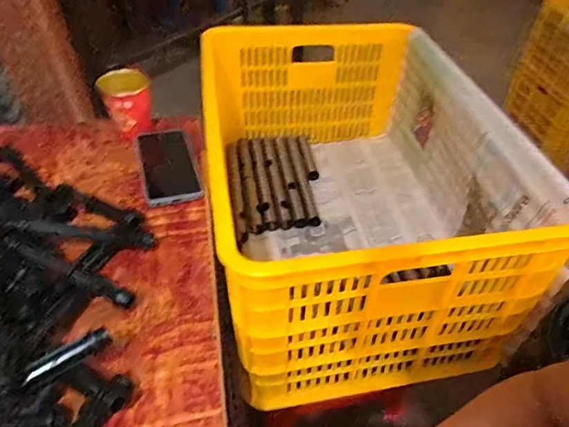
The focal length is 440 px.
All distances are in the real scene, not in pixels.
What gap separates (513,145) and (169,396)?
52.0 centimetres

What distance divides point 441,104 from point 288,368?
525mm

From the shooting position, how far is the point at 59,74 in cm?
162.0

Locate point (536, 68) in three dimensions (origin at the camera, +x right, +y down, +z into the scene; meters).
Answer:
(0.961, -0.552, 1.618)

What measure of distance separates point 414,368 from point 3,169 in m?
0.640

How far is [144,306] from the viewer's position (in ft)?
1.605

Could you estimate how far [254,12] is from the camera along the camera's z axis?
2384 mm

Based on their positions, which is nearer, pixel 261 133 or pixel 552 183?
pixel 552 183

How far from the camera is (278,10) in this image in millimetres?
2315

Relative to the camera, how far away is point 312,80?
92.4 centimetres

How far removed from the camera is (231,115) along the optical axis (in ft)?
3.134

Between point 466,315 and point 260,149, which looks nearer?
point 466,315

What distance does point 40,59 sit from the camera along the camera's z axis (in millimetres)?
1569

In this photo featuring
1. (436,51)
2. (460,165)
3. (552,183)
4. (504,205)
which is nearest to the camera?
(552,183)

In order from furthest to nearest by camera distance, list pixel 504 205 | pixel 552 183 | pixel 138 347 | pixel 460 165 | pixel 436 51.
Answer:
pixel 436 51, pixel 460 165, pixel 504 205, pixel 552 183, pixel 138 347

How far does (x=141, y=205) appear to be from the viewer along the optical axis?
1.934 ft

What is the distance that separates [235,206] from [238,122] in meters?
0.238

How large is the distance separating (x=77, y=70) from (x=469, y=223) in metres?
1.535

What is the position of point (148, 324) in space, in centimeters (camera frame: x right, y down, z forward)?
(-14.4, 11.9, 47.6)

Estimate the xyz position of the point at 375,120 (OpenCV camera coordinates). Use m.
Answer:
(0.213, -0.215, 1.013)

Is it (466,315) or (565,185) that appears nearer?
(565,185)

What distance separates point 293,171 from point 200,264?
0.408 m

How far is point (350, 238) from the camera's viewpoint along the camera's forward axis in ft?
2.581
